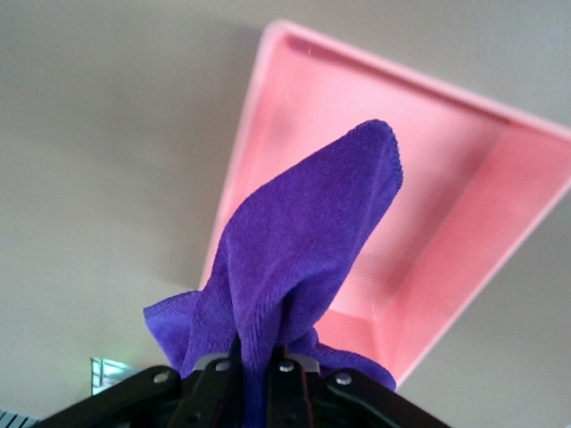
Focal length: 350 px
Work out how far the pink bin seen at (x=437, y=169) is from the camera's viewpoint.
~0.354 m
The cloth seen at (x=302, y=242) is how far from the camera?
~0.132 m
Distance, the spot at (x=246, y=245) to the pink bin seen at (x=437, y=169)?
~0.274 m
Please verify whether the lens is less than 0.07 m from the spot at (x=293, y=226).
no
For this image, is the spot at (x=484, y=325) less than 0.7 m away from the camera?
yes
From this vantage point, how far off is the spot at (x=532, y=224)?
~0.257 m
Estimate depth: the spot at (x=91, y=23).
~0.316 m
